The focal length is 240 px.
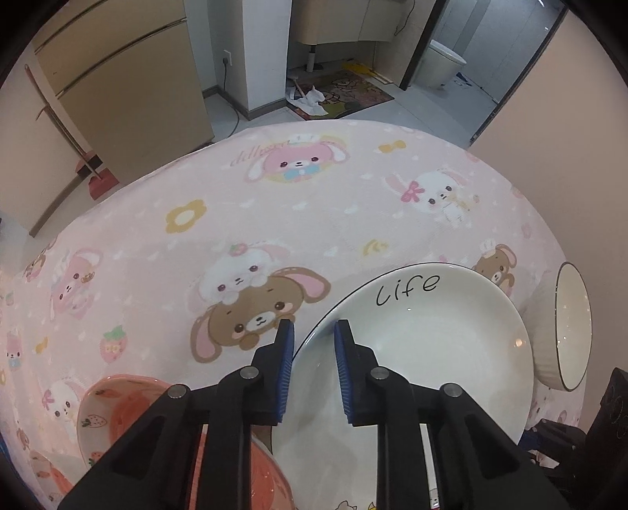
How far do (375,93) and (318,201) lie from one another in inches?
68.13

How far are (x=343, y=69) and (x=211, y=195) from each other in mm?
1998

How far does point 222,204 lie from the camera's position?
16.7cm

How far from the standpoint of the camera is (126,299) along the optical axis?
5.38 inches

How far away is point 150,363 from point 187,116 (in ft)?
3.517

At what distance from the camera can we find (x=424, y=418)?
2.49 inches

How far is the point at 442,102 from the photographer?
1509 millimetres

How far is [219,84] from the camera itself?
111.4cm

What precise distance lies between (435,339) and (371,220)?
9.9 centimetres

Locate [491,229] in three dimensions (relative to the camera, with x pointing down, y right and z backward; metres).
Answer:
(-0.036, 0.180, -0.194)

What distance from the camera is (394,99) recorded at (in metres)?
1.379

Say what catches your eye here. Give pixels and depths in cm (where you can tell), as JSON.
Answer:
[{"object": "white deep plate", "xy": [424, 345], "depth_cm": 14.3}, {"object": "pink cartoon tablecloth", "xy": [275, 220], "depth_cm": 16.8}, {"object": "pink strawberry bowl", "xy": [130, 408]}]

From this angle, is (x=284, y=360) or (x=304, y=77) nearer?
(x=284, y=360)

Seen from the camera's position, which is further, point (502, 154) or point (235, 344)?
point (502, 154)

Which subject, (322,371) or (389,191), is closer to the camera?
(322,371)

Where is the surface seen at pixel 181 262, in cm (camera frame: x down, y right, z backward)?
(-0.1, -9.3, -15.0)

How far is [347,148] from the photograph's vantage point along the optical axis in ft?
0.654

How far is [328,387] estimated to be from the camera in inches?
4.81
